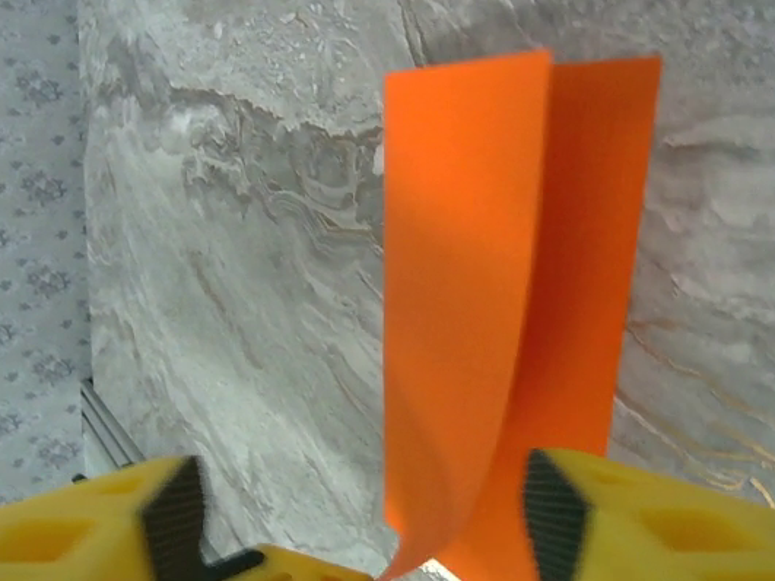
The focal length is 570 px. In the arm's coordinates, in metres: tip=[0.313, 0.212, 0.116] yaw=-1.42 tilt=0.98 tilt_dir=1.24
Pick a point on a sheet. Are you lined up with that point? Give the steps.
Sheet: at (473, 279)
Spot straight below the gripper: (659, 377)
Gap right in the picture ≈ -0.052 m
Gap up in the picture ≈ 0.025 m
Picture right, in the arm's axes = (cos(yaw), sin(yaw)) = (cos(-1.42), sin(-1.42)) = (0.150, -0.989)
Picture up, in the arm's axes = (-sin(yaw), cos(yaw)) = (0.989, 0.150)
Move = gap right × picture right + gap up × picture up = -0.052 × (0.150, -0.989) + 0.025 × (0.989, 0.150) = (0.017, 0.055) m
Goal = tip + move = (0.313, 0.212) + (0.017, 0.055) = (0.330, 0.267) m
Length of the move = √(0.017² + 0.055²) = 0.058 m
Lined up (within 0.02 m)? 0.058 ≥ 0.02, so no
